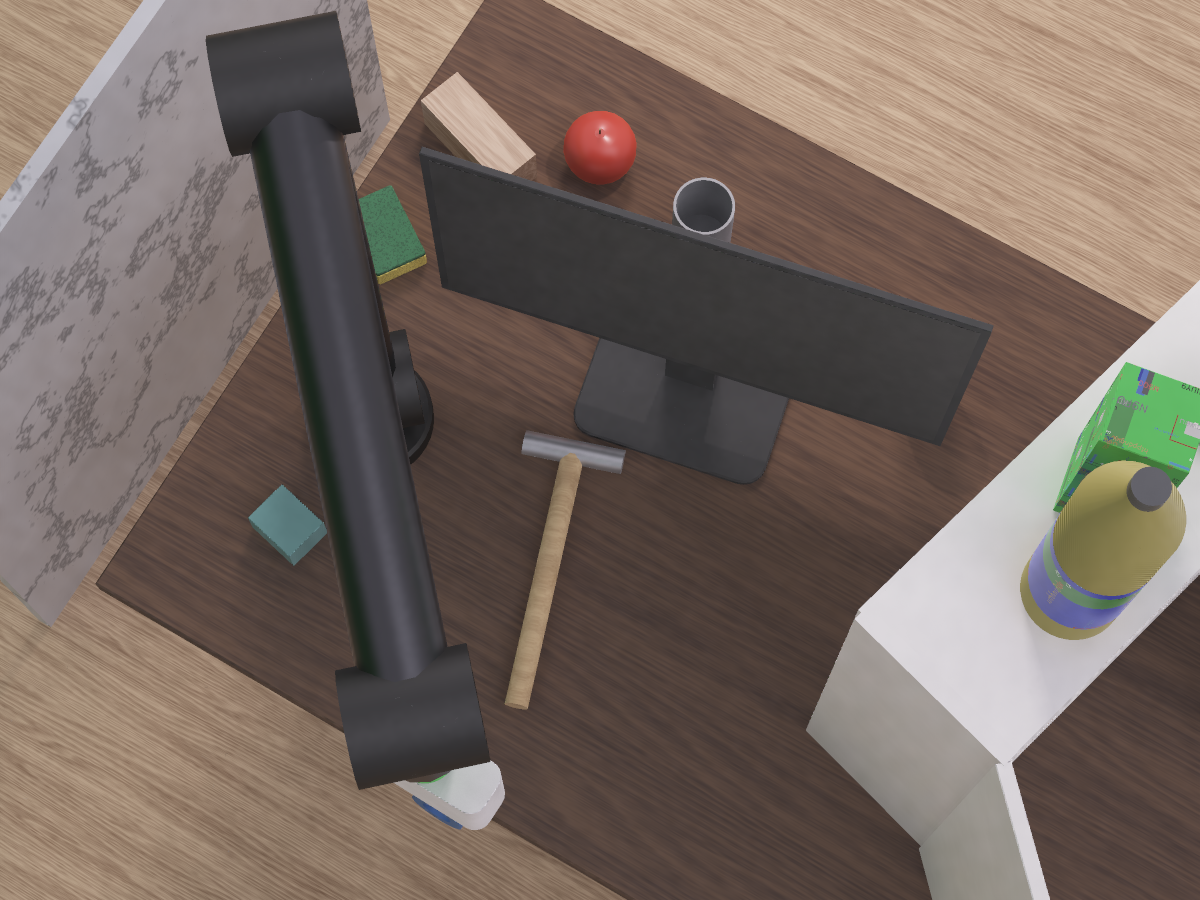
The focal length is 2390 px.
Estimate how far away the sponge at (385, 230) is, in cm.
277.9
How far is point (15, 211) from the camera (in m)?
2.45
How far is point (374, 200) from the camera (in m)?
2.67
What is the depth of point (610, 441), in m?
2.61
